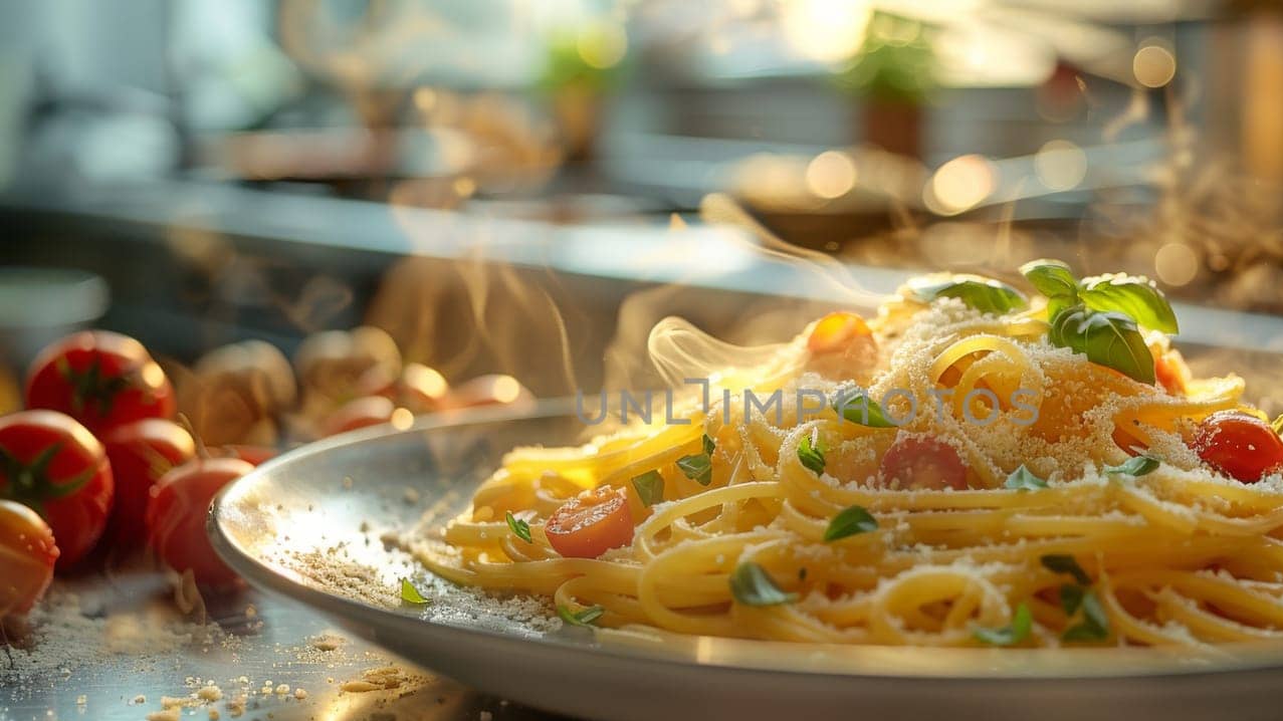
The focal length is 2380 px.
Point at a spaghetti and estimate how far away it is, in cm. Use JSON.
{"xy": [969, 494], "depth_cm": 42.6}
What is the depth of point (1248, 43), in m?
0.737
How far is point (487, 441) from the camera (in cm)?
53.2
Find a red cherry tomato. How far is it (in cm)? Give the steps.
Pixel: (100, 382)
Endpoints: (28, 372), (173, 391)
Size in pixels = √((173 - 28)² + (391 - 372)²) = 146 px
Actual size ≈ 3.4 cm
Distance = focal length × actual size / size in pixels = 2380 × 3.4 / 146 = 55.4 cm
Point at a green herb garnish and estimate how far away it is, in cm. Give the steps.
Pixel: (975, 294)
Endpoints: (912, 288), (1026, 301)
Size in pixels = √((1026 - 912)² + (301 - 288)²) = 115 px
Actual size ≈ 2.3 cm
Distance = focal length × actual size / size in pixels = 2380 × 2.3 / 115 = 47.6 cm
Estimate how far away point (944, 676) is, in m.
0.345
